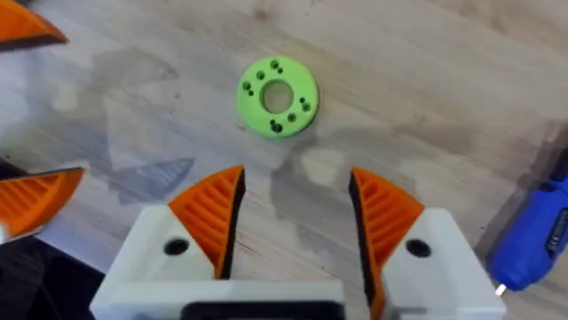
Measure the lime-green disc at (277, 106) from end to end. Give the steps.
Actual span ≈ 8.8 cm
Edge pixels: (277, 56), (277, 137)
Span in the image = 137 − 56 = 81 px
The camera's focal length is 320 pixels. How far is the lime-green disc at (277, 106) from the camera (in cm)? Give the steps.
Depth = focal length × actual span ÷ span in the image = 320 × 8.8 ÷ 81 = 34.8 cm
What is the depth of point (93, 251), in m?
0.408
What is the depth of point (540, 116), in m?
0.350
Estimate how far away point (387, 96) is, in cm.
36.2
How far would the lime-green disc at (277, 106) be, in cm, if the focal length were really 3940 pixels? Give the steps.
Depth = focal length × actual span ÷ span in the image = 3940 × 8.8 ÷ 81 = 428.0 cm
